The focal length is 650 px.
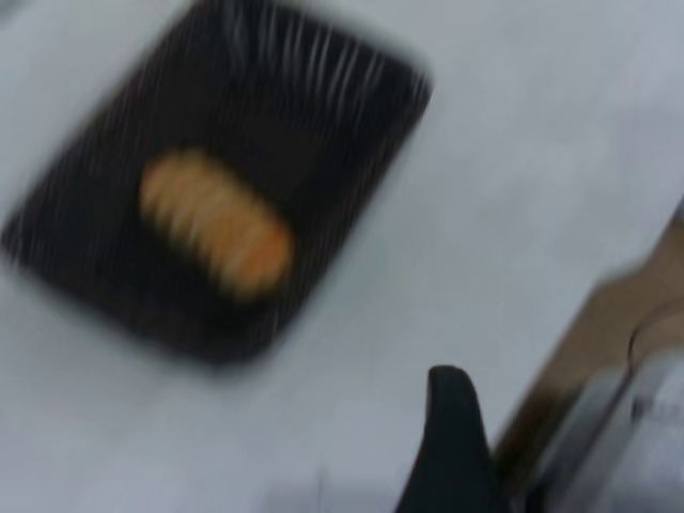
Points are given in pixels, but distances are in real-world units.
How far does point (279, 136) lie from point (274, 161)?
0.083ft

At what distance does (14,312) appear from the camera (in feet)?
1.672

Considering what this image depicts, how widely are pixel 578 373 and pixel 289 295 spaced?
1100 mm

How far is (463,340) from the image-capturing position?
20.96 inches

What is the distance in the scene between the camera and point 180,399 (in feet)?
1.634

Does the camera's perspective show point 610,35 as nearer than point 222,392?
No

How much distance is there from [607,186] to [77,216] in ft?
1.465

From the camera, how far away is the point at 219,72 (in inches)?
22.37

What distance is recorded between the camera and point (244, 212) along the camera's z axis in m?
0.500

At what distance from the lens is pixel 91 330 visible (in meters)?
0.510

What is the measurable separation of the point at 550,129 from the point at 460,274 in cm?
17.0

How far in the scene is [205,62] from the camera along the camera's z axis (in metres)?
0.549

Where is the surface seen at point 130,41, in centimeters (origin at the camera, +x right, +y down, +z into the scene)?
(-19.7, -20.2, 59.8)

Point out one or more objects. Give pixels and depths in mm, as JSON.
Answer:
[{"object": "basket", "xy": [342, 95], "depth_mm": 556}, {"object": "bread", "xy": [214, 222], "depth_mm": 495}]

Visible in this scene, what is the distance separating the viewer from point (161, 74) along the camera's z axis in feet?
1.673

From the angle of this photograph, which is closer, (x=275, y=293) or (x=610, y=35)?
(x=275, y=293)

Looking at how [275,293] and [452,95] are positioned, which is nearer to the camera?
[275,293]

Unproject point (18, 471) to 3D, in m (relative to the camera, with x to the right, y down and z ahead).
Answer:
(-0.237, 0.149, 0.473)
